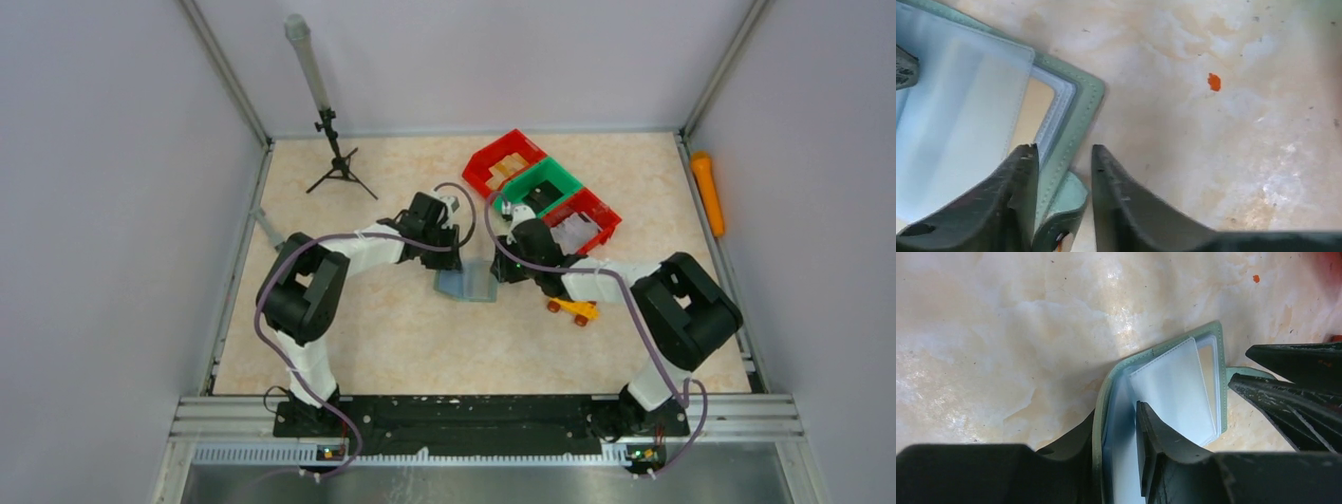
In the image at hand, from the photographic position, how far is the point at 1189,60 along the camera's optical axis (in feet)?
0.518

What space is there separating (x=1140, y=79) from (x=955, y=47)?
8.0 centimetres

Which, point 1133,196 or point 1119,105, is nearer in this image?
point 1133,196

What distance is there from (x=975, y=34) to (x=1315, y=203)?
15.0 cm

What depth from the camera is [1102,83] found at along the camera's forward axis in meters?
0.164

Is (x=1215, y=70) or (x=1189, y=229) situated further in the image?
(x=1215, y=70)

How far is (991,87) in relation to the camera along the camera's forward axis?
163 mm

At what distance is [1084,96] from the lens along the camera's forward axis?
0.540 ft

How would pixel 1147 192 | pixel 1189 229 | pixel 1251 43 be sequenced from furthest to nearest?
pixel 1251 43
pixel 1147 192
pixel 1189 229

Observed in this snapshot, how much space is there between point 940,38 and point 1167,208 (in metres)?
0.124

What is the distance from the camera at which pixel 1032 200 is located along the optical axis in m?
0.123

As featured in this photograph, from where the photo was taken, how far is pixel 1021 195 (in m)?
0.097

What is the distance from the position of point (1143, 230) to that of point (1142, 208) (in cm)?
1.5

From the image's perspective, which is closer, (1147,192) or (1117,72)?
(1147,192)

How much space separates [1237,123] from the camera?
0.518 feet

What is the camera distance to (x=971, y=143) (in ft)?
0.548

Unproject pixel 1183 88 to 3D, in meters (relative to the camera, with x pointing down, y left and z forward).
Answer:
(-0.015, -0.025, 0.159)

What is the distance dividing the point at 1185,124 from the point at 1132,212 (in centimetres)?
8.1

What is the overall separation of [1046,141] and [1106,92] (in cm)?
3.3

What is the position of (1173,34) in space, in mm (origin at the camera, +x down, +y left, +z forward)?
(-37, -21, 158)

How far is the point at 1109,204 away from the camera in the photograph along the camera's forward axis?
0.092 m

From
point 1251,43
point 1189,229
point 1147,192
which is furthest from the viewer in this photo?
point 1251,43

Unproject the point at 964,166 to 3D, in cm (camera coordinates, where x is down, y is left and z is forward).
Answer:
(1.8, 6.9, 16.9)
